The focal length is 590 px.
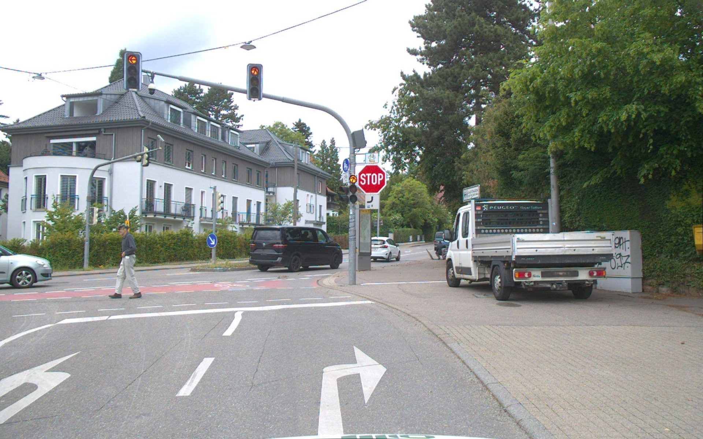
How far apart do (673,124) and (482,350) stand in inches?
305

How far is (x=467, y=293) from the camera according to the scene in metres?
14.0

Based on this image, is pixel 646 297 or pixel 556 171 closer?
pixel 646 297

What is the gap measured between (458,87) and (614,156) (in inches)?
590

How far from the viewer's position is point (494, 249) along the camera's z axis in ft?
42.4

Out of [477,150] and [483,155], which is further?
[477,150]

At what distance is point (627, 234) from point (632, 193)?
38.5 inches

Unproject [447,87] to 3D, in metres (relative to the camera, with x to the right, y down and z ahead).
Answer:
(4.26, -5.76, 27.91)

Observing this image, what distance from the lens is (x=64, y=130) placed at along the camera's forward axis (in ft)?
148

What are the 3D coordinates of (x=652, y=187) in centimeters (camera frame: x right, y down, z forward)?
(688, -62, 1378)

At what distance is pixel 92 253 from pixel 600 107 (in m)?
29.0

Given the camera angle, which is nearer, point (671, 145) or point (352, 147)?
point (671, 145)

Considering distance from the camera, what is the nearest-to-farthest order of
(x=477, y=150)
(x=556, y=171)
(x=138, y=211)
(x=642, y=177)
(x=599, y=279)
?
(x=599, y=279)
(x=642, y=177)
(x=556, y=171)
(x=477, y=150)
(x=138, y=211)

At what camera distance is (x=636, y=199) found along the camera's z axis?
14.2 m

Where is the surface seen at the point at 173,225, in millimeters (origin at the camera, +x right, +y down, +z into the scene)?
(-14526, 724, 46684)

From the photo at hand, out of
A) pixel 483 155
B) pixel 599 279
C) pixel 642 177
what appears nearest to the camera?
pixel 599 279

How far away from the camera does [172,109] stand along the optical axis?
159 feet

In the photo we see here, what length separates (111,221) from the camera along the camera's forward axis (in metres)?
40.4

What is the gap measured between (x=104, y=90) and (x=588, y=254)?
4673 centimetres

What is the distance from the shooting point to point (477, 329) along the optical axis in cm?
863

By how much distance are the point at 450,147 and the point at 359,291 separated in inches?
523

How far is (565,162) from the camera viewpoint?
54.2 feet

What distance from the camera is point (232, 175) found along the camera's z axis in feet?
183
